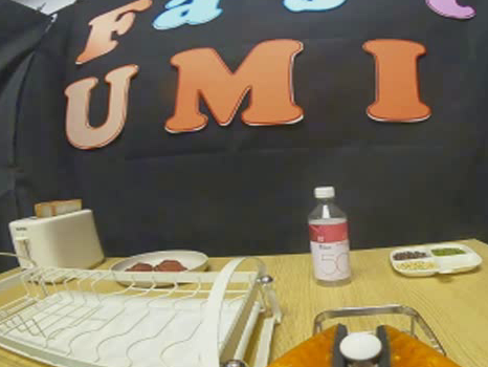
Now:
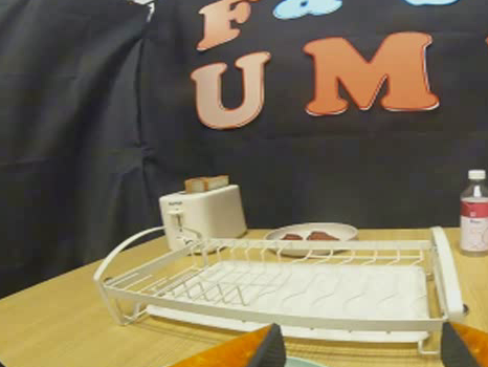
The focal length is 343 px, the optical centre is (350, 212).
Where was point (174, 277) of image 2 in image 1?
[6, 306]
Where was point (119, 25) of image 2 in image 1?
[18, 37]
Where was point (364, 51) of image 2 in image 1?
[230, 62]
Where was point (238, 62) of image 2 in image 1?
[107, 76]
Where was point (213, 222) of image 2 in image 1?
[59, 250]
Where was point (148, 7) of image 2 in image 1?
[50, 18]
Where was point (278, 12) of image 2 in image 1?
[157, 22]
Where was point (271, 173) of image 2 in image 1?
[131, 196]
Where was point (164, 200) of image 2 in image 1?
[13, 226]
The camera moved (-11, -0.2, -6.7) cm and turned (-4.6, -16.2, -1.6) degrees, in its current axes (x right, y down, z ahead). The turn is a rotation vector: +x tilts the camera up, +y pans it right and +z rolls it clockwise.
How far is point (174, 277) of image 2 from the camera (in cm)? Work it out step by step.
In image 1: (6, 306)
Lens distortion: too large to triangulate
Depth ≈ 50.9 cm
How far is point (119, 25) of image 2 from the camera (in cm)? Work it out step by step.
In image 1: (18, 37)
Lens distortion: too large to triangulate
Depth ≈ 85.3 cm
